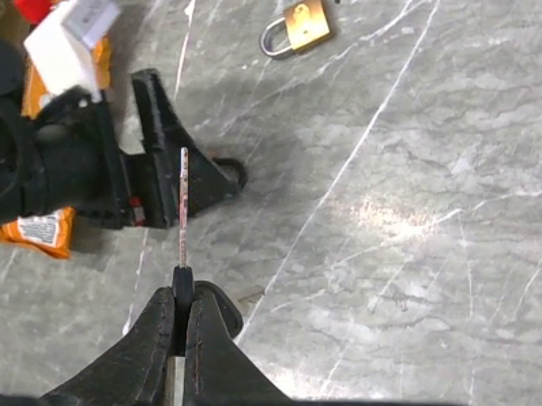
how long the brass padlock seen at (305, 19) in real life
Give it in metres.
Answer:
Roughly 0.06 m.
Guess how far the brass padlock seen at (305, 19) is from the lens. Give it in metres.
Answer:
Roughly 0.41 m.
